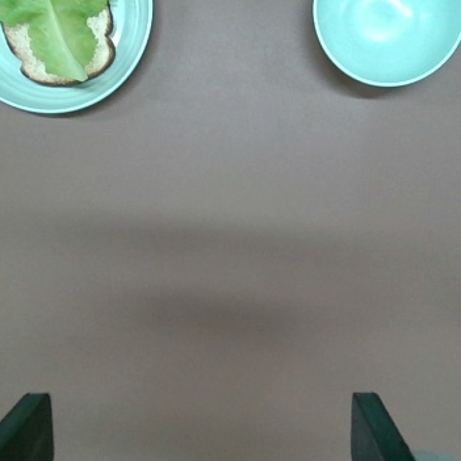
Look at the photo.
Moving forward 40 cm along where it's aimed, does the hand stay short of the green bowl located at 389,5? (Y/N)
N

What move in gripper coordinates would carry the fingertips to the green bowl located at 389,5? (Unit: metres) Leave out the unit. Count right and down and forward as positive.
[0.156, -0.229, 0.337]

